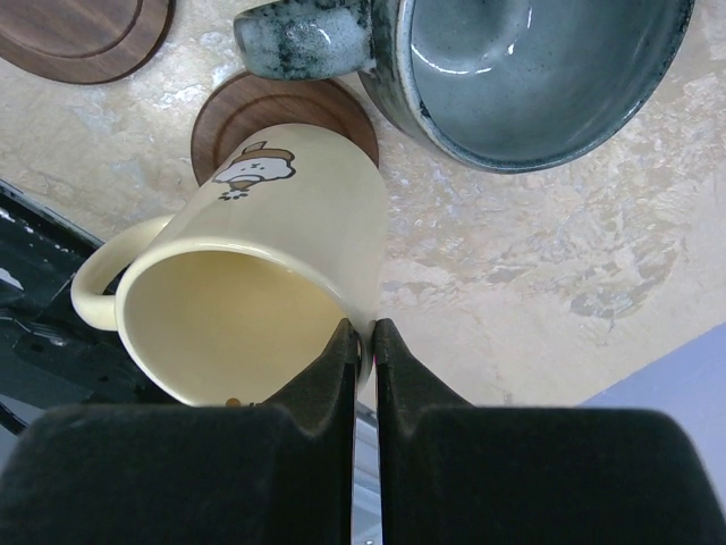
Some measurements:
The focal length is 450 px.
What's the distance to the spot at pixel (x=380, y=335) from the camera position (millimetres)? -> 123
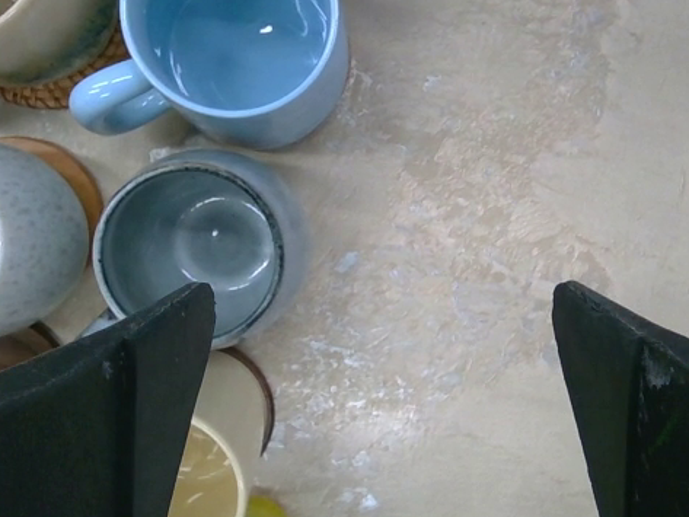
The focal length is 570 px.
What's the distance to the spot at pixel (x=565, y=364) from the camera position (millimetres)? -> 138
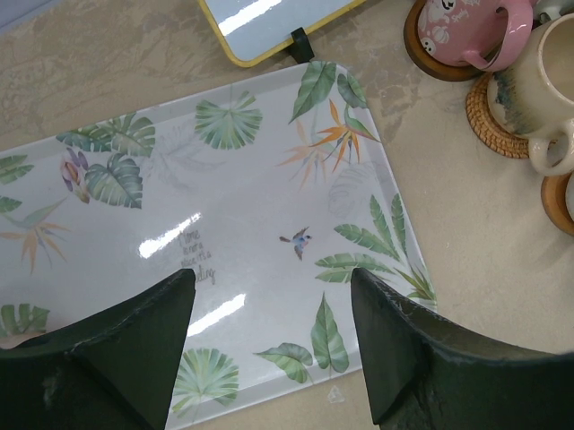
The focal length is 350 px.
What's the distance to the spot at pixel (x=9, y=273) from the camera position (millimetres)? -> 346
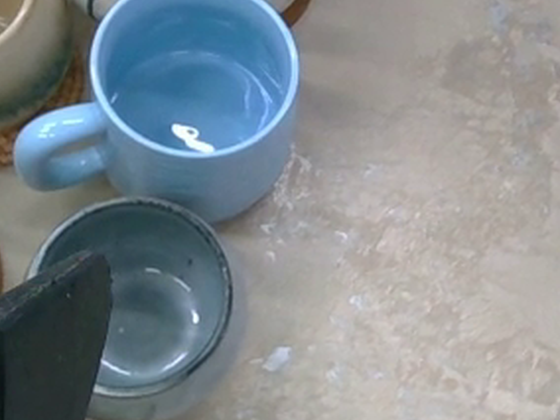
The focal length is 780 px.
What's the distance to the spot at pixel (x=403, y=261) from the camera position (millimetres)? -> 429
